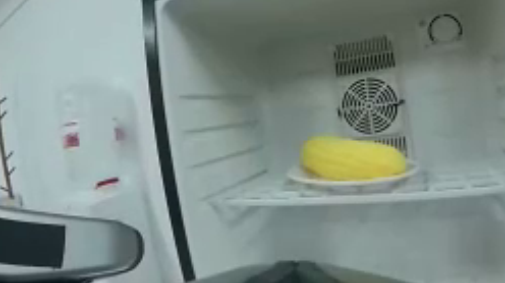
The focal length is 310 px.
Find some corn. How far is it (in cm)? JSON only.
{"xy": [328, 157], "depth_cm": 33.8}
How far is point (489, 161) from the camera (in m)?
0.347
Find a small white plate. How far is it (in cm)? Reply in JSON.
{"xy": [391, 182], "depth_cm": 28.0}
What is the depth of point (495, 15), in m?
0.311
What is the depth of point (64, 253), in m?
0.107
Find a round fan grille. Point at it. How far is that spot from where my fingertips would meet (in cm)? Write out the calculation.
Where the fingertips would meet: at (281, 253), depth: about 10.7 cm
Round fan grille: at (369, 106), depth: about 44.4 cm
Ahead = object depth - fingertip depth = 44.4 - 10.7 = 33.7 cm
Right of the fingertips: about 10.9 cm
Down from the fingertips: about -5.6 cm
Straight-line distance = sqrt(ahead^2 + right^2 + down^2) = sqrt(33.7^2 + 10.9^2 + (-5.6)^2) = 35.9 cm
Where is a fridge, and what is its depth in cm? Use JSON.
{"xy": [495, 29], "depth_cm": 32.3}
